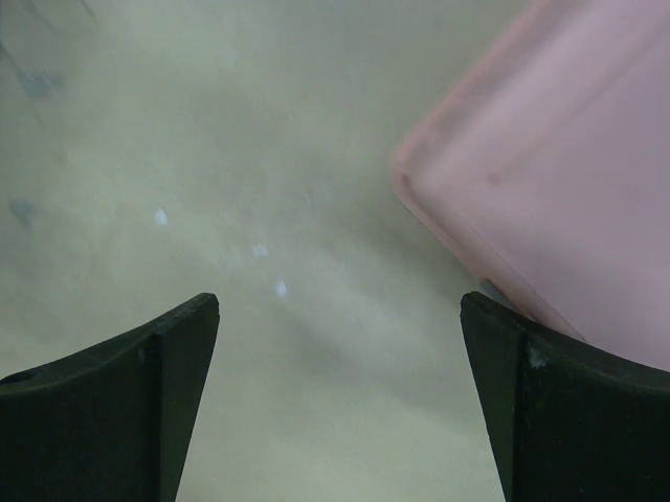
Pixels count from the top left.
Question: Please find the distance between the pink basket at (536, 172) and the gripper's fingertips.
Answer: 0.101 meters.

